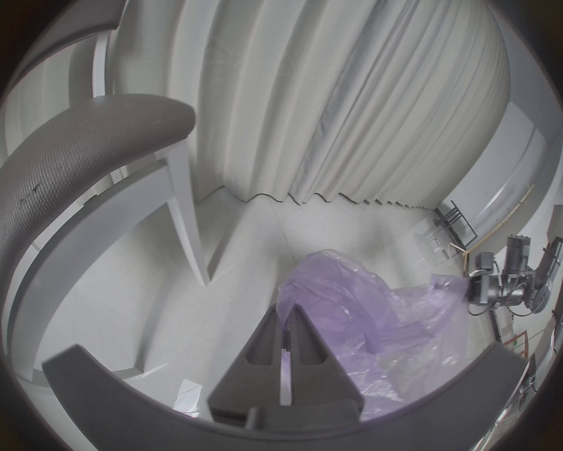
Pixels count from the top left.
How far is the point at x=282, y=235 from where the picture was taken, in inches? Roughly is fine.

25

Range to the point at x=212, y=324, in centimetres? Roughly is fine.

35

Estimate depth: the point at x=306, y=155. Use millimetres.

605

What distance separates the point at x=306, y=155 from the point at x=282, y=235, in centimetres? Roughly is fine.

35

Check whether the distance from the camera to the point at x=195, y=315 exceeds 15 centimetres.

Yes

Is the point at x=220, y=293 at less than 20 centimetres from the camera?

No

